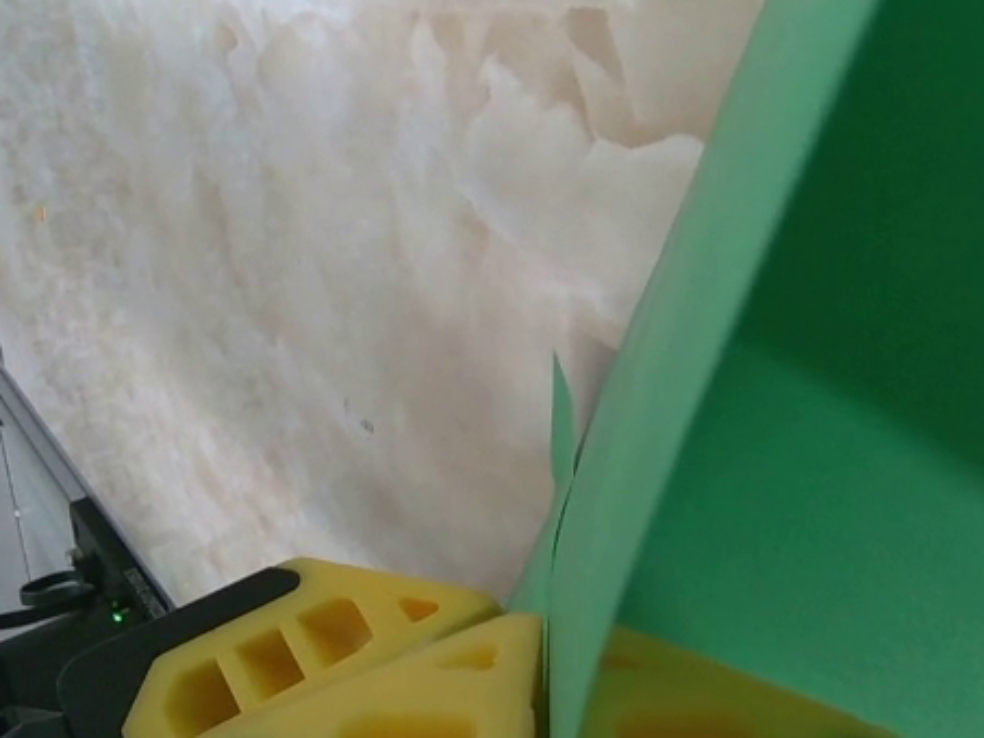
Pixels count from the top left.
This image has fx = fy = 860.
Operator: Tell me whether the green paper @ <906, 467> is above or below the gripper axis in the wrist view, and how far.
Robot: up 1.2 centimetres
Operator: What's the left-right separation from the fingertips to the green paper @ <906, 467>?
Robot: right 4.4 centimetres
